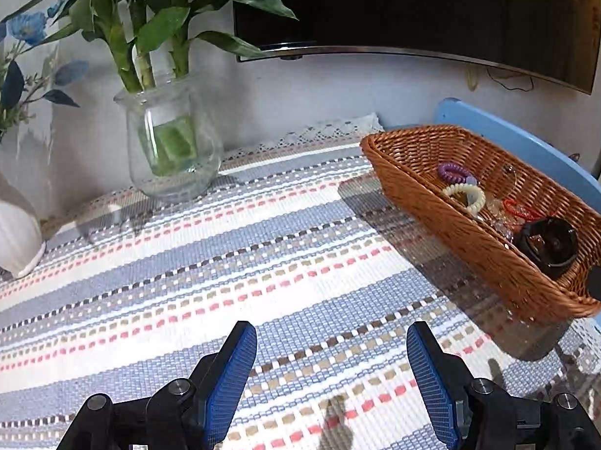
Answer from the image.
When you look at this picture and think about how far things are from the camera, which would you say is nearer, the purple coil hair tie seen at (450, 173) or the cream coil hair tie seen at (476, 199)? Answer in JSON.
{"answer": "cream coil hair tie"}
